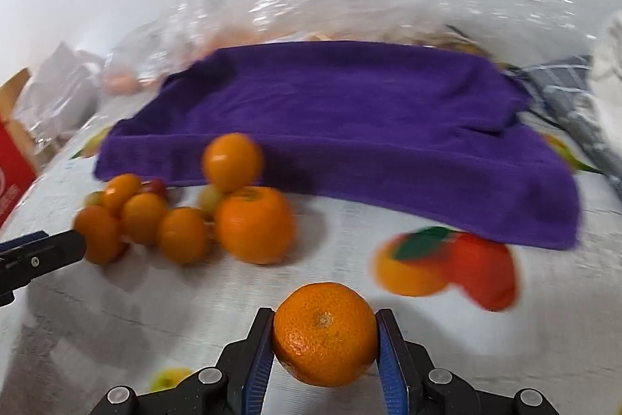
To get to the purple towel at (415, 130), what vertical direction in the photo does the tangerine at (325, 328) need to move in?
up
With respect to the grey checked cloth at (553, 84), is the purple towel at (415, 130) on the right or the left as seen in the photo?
left
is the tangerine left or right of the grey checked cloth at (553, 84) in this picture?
left
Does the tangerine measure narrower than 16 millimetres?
no
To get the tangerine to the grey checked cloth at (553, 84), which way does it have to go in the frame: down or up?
up
